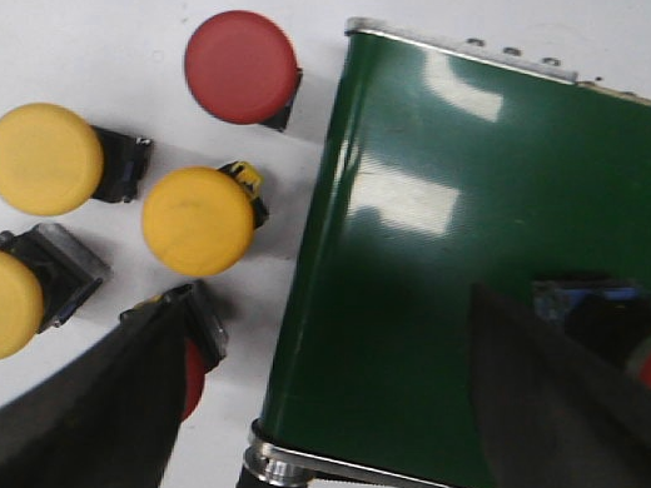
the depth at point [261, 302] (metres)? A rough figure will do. It's 0.29m away.
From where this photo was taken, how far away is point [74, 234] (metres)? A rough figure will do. 0.28m, roughly.
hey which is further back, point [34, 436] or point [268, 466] My answer is point [268, 466].
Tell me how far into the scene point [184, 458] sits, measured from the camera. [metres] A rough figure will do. It's 0.30m away.
